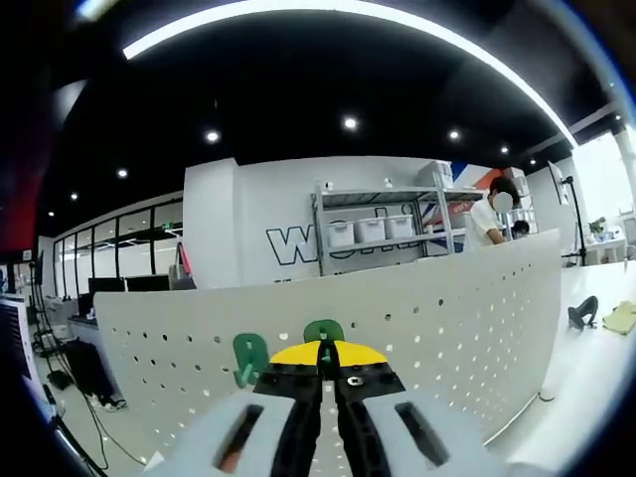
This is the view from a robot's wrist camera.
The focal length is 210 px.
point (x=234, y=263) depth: 2.20 metres
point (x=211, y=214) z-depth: 2.21 metres
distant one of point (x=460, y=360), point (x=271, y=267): point (x=271, y=267)
